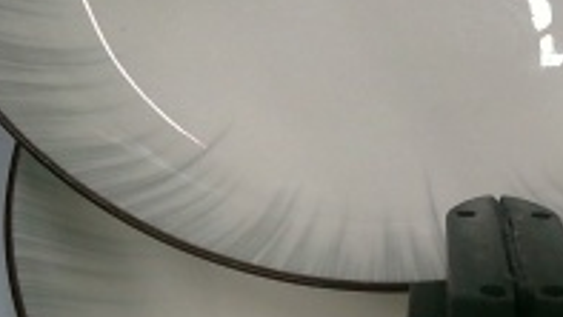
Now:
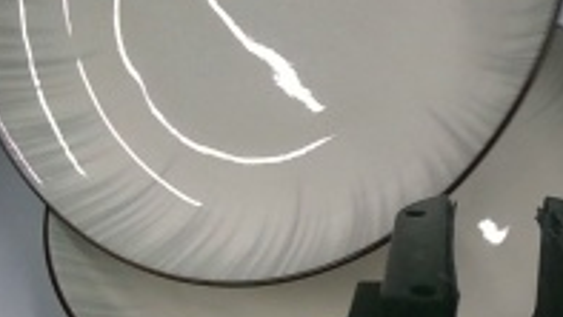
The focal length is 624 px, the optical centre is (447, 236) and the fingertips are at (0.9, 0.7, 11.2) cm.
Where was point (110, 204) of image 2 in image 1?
[139, 173]
